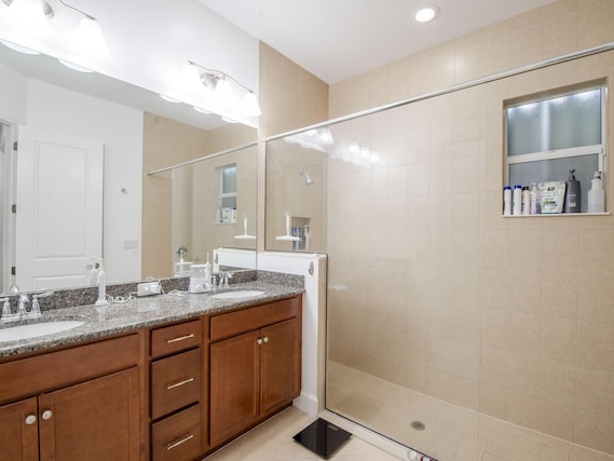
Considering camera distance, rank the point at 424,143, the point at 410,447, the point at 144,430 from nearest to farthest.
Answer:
the point at 144,430, the point at 410,447, the point at 424,143

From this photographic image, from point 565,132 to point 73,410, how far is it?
3.05 m

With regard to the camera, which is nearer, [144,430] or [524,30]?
[144,430]

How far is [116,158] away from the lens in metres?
1.77

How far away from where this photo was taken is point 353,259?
7.51 feet

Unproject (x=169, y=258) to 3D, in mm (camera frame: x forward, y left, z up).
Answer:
(2013, 913, -188)

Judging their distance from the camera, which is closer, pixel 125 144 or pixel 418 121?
pixel 125 144

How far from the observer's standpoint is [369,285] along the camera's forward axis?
7.56 feet

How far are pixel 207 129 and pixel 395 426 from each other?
2432 mm

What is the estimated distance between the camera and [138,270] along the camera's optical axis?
72.8 inches

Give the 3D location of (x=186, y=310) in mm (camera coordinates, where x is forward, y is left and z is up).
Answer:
(1527, 612, -406)

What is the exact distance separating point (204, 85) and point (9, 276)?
1610mm

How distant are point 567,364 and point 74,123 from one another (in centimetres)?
318

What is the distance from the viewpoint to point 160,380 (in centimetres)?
139

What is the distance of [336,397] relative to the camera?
2.16 m

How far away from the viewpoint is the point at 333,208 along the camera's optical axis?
2414mm

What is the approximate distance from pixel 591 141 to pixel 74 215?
122 inches

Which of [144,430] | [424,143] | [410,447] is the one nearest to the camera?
[144,430]

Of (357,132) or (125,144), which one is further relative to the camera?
(357,132)

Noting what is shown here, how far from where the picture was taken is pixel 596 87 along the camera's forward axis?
71.2 inches

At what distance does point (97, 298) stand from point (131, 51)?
4.84 ft

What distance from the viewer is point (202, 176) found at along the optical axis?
222cm

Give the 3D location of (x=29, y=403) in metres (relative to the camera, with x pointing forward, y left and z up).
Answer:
(1.06, 0.96, -0.60)
